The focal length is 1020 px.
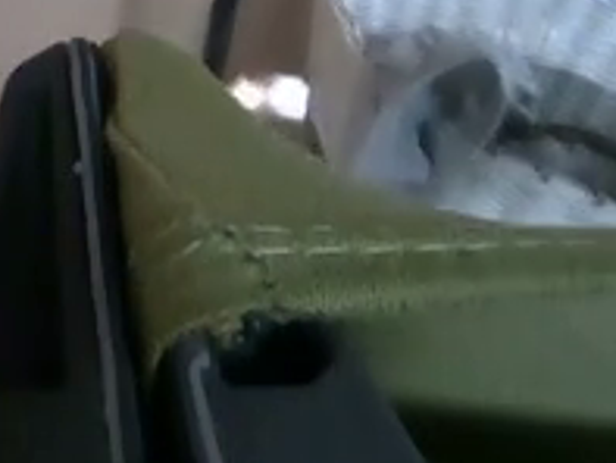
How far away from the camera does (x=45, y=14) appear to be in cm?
95.9

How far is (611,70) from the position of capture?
107.3 cm

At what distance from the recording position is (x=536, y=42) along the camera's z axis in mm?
1074

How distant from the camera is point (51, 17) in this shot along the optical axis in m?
0.966

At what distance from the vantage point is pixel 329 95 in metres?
0.901

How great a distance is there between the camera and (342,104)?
87.2 cm

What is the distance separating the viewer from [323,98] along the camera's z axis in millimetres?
927
